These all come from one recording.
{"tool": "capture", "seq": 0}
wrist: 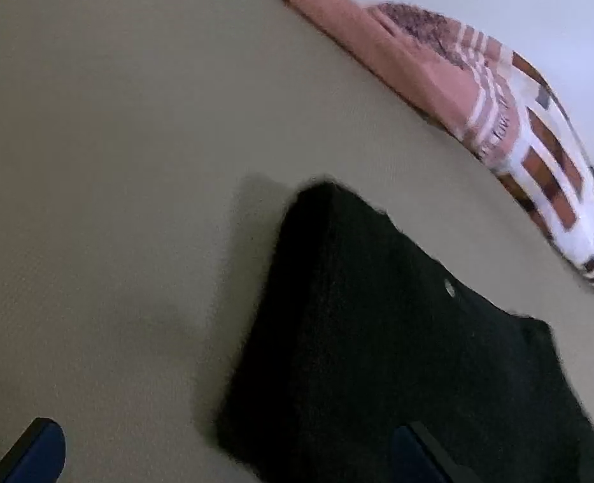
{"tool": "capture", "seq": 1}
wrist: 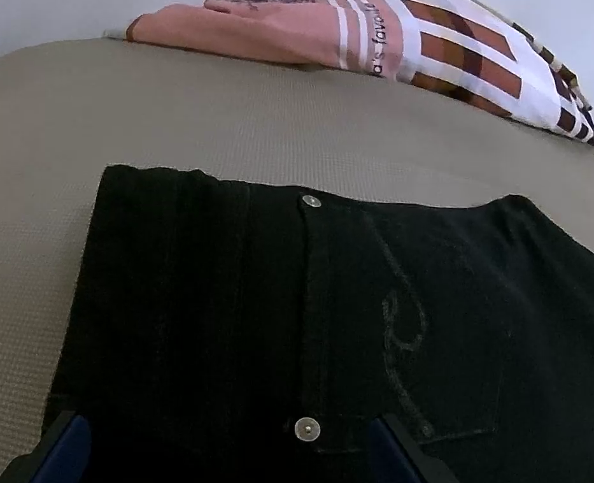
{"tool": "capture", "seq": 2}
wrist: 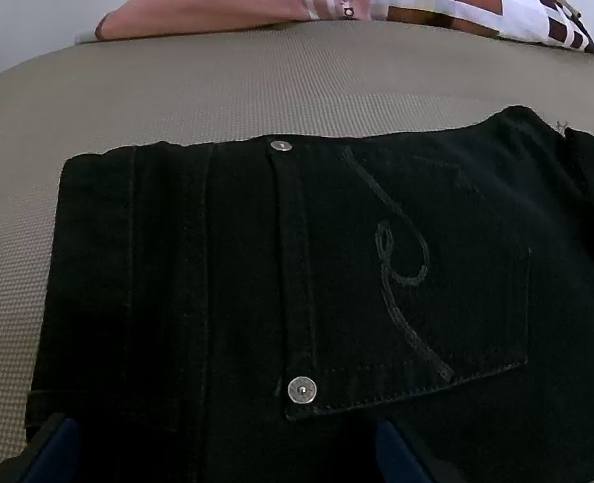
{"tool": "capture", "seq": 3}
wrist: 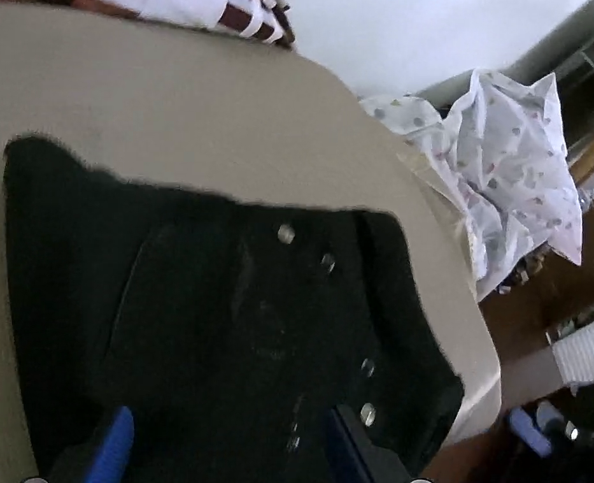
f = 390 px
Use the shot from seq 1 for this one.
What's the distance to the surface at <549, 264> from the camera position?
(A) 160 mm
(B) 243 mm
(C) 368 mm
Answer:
B
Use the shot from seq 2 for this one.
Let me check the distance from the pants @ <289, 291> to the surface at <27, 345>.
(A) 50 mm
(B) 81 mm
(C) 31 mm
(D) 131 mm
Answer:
D
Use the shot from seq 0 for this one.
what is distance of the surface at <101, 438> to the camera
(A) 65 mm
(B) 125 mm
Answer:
B
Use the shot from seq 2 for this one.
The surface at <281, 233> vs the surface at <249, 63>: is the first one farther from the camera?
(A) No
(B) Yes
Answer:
A
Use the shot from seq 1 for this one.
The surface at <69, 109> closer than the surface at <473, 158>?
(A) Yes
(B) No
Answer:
A
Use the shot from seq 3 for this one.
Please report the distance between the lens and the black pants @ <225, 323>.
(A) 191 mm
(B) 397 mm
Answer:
A
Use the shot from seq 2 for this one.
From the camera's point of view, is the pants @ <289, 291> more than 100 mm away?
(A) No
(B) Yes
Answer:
B
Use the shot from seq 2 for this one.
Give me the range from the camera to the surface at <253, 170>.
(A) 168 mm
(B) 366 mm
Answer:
A
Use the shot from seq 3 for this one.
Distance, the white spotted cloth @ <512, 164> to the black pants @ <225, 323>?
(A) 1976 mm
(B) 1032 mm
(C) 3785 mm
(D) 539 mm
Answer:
B
